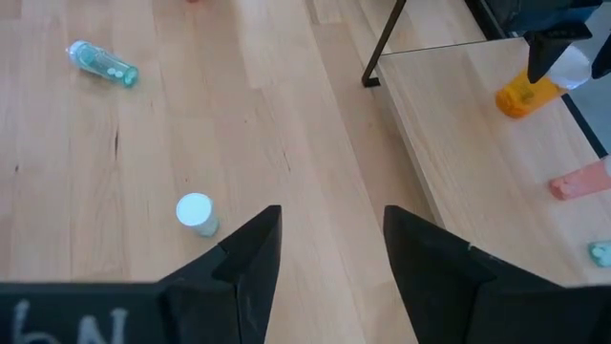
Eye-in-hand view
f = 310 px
How far laterally do the gripper fingers have to travel to be aligned with the small white-capped bottle at (196, 212), in inches? Don't use digits.
four inches left
The upright orange medicine bottle at (520, 96): lateral and vertical shift needed to align the TCP, in inches? Don't use digits.
eight inches right, one inch up
Figure out whether the pink bottle at (578, 182) lies left or right of the hand.
right
The small white-capped bottle at (196, 212) — depth, in inches? Don't use digits.
nine inches
